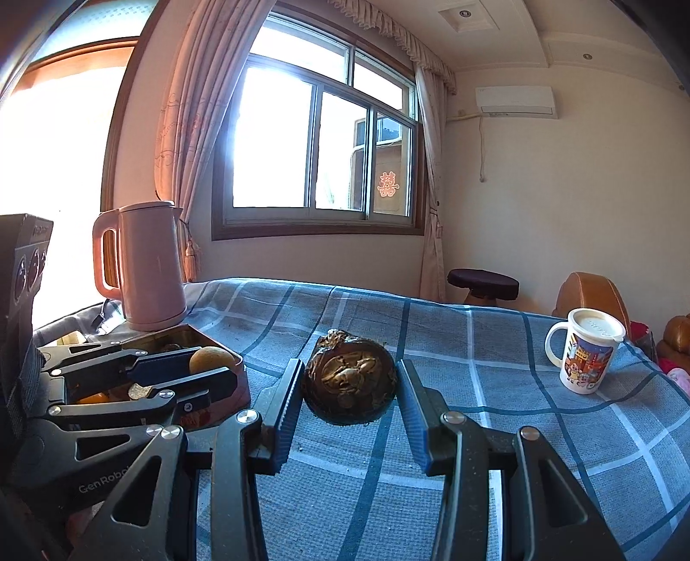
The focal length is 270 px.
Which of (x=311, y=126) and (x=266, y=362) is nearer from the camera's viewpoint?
(x=266, y=362)

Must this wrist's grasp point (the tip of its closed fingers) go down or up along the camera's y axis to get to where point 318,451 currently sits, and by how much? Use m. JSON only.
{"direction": "down", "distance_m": 0.094}

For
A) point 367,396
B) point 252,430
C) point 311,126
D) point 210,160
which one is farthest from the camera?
point 311,126

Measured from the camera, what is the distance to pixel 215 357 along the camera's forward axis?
14.2 cm

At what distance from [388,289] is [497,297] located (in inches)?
34.66

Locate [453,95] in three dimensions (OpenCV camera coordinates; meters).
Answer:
(1.101, -2.095, 1.998)

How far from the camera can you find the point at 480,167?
2.07m

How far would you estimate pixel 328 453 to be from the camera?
0.646 feet

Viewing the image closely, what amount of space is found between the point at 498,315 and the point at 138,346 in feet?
1.73

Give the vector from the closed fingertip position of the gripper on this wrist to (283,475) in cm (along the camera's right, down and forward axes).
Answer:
(-5.1, 10.2, 3.9)

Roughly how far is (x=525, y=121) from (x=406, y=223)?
62.59 inches

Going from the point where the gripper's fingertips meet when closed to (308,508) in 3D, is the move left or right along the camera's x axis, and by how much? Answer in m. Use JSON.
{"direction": "left", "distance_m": 0.029}

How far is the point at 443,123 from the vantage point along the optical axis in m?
2.05

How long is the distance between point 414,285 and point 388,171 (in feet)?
3.48

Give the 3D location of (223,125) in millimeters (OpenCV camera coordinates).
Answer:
(-598, -823, 969)

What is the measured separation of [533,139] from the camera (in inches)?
63.44

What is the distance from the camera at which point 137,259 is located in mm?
355

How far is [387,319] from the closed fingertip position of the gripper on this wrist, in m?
0.29

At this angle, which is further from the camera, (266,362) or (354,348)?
(266,362)

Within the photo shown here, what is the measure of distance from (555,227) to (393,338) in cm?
223.4

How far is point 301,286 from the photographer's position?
478 millimetres

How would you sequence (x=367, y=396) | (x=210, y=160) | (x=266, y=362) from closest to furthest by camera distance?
(x=367, y=396), (x=266, y=362), (x=210, y=160)

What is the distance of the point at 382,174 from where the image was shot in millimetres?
2011

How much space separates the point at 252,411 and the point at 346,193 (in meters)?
1.86

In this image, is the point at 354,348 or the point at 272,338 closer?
the point at 354,348

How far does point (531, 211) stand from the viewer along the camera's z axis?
1.82 metres

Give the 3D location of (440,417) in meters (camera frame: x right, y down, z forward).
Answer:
(0.030, 0.039, 0.075)
